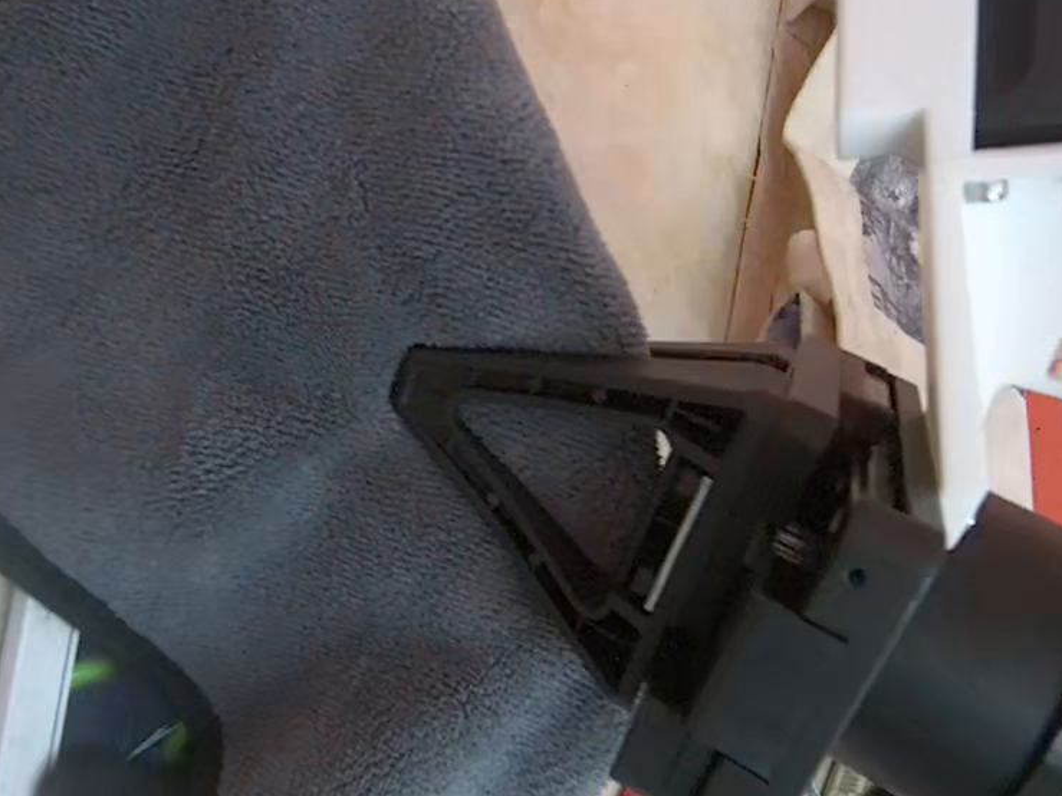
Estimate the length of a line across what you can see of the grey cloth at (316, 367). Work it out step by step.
True size ≈ 13.9 cm
Edges: (17, 582), (573, 183)
Size in the image = √((573 − 17)² + (582 − 183)²) = 684 px
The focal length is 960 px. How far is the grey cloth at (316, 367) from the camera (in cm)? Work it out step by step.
Distance from the camera = focal length × true size / size in the image = 960 × 13.9 / 684 = 19.5 cm
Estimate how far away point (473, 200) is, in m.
0.203
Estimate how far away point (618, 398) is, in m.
0.178
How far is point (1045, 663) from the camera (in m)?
0.152
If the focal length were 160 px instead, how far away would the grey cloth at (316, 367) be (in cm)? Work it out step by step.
Distance from the camera = focal length × true size / size in the image = 160 × 13.9 / 684 = 3.3 cm
